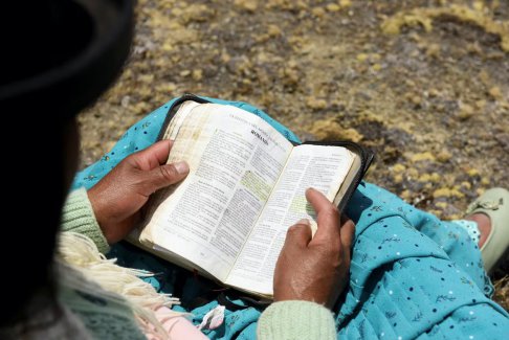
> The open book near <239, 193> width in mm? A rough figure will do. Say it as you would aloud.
Two hundred sixty millimetres.
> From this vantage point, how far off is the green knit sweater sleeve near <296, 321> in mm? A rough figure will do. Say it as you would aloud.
Nine hundred three millimetres.
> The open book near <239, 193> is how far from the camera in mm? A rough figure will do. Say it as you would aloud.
One thousand forty-seven millimetres.
